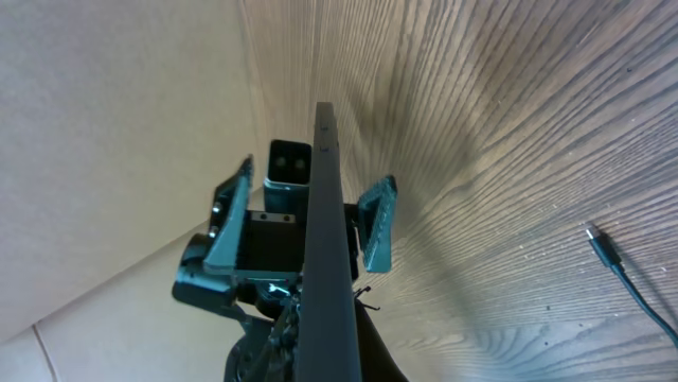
Operator: What depth does the camera see the spot at column 601, row 125 at?
A) 2.6 centimeters
B) 5.1 centimeters
C) 10.1 centimeters
D) 20.0 centimeters
Robot: D)
Operator: So how far away from us is the spot at column 398, row 193 in this picture?
A) 41.9 centimeters
B) 29.5 centimeters
Robot: A)
Operator: How much further from the camera does the spot at column 122, row 222 appear to be than the spot at column 63, row 25?
A) 33.2 centimeters
B) 19.9 centimeters
Robot: A)
Operator: Where along the depth axis is the spot at column 215, row 56, counting from the camera?
A) 52.3 centimeters
B) 24.5 centimeters
C) 111.4 centimeters
Robot: A)
Operator: Estimate how far the spot at column 398, row 193 lies from the spot at column 168, row 65 in the physical scene.
A) 22.6 centimeters
B) 36.6 centimeters
Robot: B)
Operator: So how far away from us is the spot at column 246, row 154 in this picture?
A) 79.9 centimeters
B) 155.1 centimeters
C) 21.2 centimeters
D) 41.2 centimeters
Robot: A)
